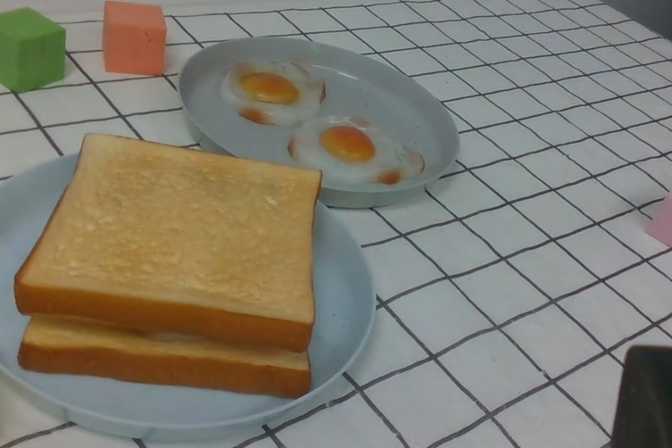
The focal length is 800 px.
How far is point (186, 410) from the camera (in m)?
0.340
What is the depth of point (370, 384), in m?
0.390
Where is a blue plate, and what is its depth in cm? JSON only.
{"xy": [132, 410], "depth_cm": 33.2}
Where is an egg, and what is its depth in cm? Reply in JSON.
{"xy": [338, 145], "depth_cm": 55.7}
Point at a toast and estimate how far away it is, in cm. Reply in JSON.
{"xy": [171, 253], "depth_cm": 34.6}
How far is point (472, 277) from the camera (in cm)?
48.9
